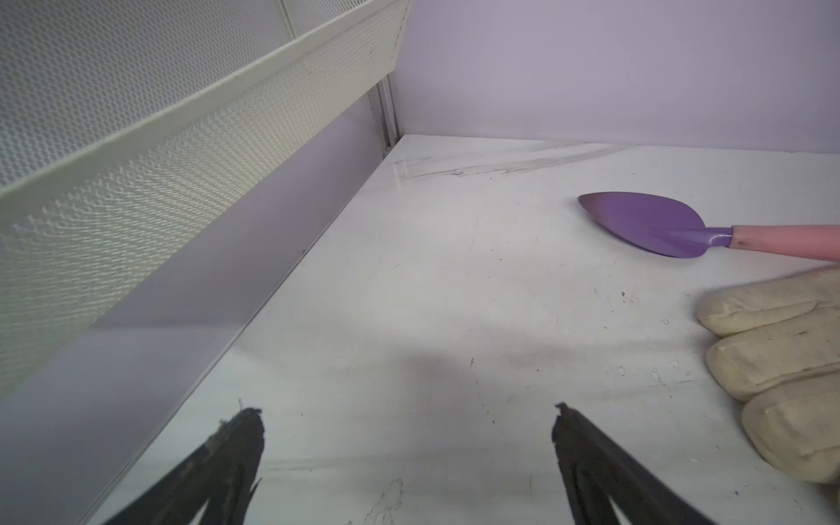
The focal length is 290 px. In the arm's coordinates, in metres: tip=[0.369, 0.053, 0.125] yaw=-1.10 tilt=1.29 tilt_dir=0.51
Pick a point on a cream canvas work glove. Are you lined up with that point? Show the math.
Cream canvas work glove: pixel (759, 376)
Spot straight below the gripper: (445, 498)
Error right in the image ≈ 0.178 m
Error up in the image ≈ 0.041 m
Image right, in the arm's axes = (cos(yaw), sin(yaw)) = (cos(-1.10), sin(-1.10)) = (0.454, -0.891)
Image up, in the arm's axes = (-sin(yaw), cos(yaw)) = (0.891, 0.454)
Move = error right × image right + error up × image up = 0.178 × (0.454, -0.891) + 0.041 × (0.891, 0.454) = (0.117, -0.140) m
Goal = tip + move = (0.369, 0.053) + (0.117, -0.140) = (0.486, -0.087) m
Length of the move = √(0.117² + (-0.140)²) = 0.182 m
Lined up (within 0.02 m)? 0.182 ≥ 0.02, so no
